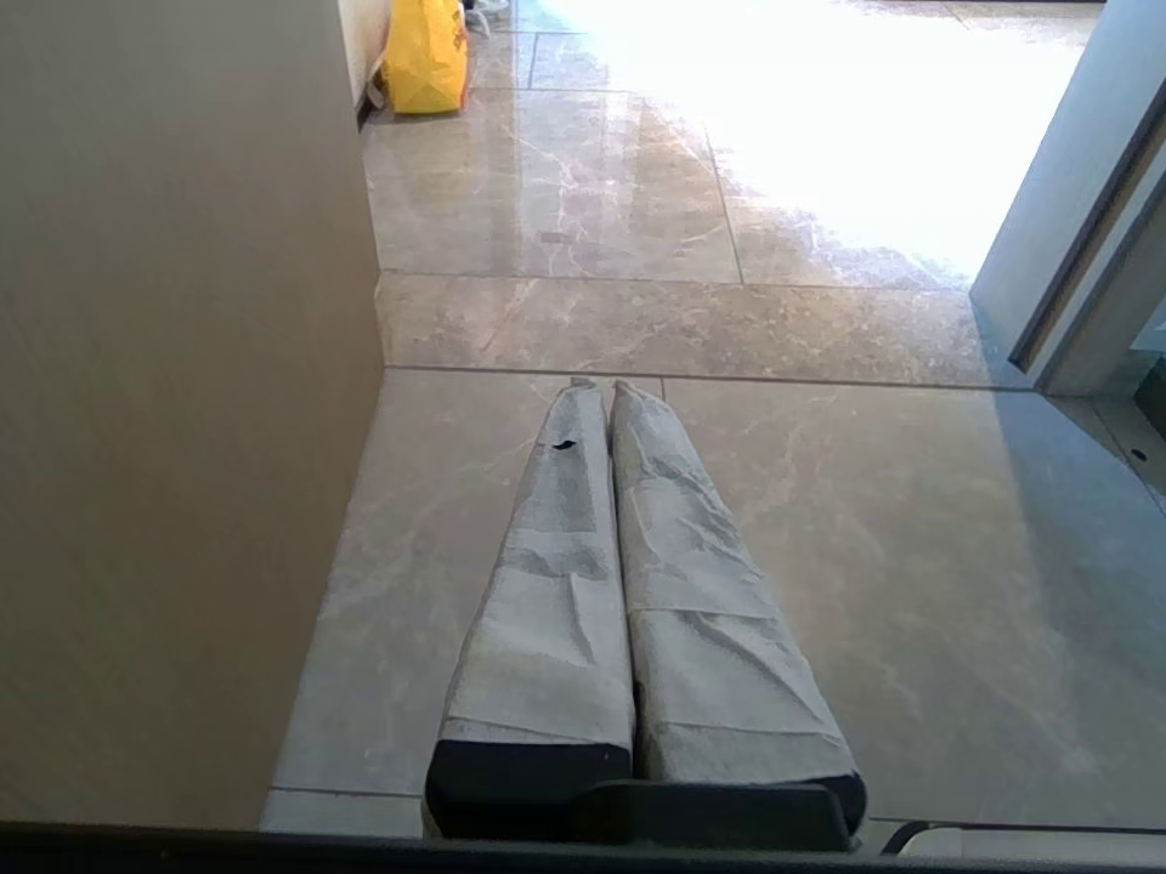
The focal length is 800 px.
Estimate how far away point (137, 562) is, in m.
0.485
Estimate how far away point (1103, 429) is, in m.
1.072
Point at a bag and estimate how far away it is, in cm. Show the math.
Location: (429, 50)
Edge pixels: (385, 57), (467, 57)
Span in pixels = 467 − 385 = 82 px
True span ≈ 17.8 cm
Depth = focal length × true span / span in pixels = 800 × 17.8 / 82 = 173.7 cm
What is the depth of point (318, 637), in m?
0.842
